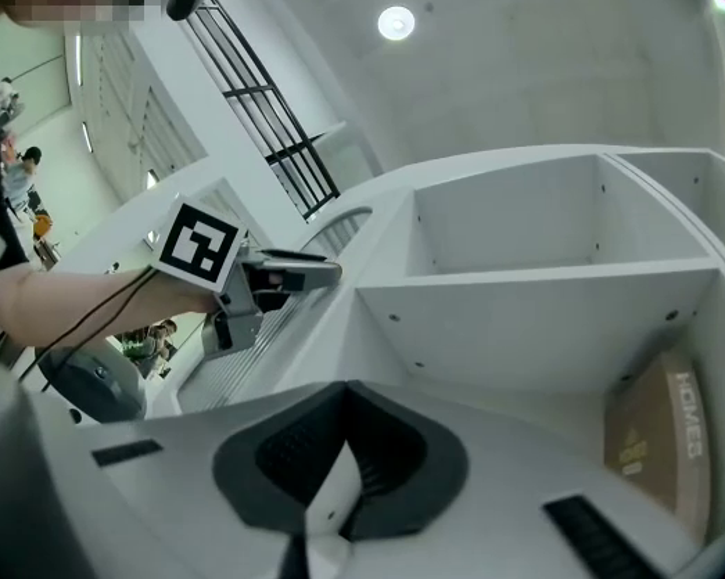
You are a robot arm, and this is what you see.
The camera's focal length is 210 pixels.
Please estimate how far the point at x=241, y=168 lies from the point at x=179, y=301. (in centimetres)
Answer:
Close to 177.9 centimetres.
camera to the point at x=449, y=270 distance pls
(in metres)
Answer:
It's roughly 0.554 metres from the lens.
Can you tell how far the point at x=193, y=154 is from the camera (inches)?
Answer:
48.6 inches or so.
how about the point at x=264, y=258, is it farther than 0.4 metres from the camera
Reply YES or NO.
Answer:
NO
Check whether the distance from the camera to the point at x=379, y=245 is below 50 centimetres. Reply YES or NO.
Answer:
YES
